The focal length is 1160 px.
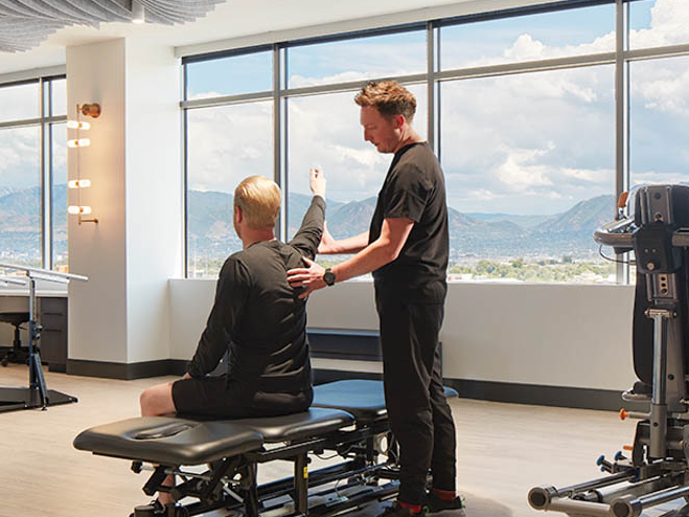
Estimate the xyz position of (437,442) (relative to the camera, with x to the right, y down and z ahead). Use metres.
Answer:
(0.37, 0.75, 4.90)

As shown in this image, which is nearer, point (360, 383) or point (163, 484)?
point (163, 484)

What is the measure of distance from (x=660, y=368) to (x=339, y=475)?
1.46 metres

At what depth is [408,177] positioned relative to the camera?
4.70 metres

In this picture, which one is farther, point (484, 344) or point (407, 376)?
point (484, 344)

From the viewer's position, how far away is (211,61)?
10.9m

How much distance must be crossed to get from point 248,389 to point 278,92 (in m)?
6.22

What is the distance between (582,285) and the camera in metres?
8.75

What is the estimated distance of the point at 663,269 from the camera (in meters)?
4.40

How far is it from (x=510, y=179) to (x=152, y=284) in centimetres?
345

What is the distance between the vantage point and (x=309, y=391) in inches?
187

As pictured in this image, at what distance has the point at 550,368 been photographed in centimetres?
886

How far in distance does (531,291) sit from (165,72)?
412 centimetres

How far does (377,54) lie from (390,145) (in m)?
5.18

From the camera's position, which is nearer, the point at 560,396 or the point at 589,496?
the point at 589,496

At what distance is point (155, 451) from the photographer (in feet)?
13.3

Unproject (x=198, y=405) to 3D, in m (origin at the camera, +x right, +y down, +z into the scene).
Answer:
(-0.57, 0.57, 4.52)

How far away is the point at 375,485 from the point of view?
536 centimetres

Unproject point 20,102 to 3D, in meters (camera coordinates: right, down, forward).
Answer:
(-3.52, -1.70, 12.23)

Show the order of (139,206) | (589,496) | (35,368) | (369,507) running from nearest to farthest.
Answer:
(589,496) < (369,507) < (35,368) < (139,206)

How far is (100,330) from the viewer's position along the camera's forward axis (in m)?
10.6

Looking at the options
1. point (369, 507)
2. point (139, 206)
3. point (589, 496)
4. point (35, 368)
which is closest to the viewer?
point (589, 496)

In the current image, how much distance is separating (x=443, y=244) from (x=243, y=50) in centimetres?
624
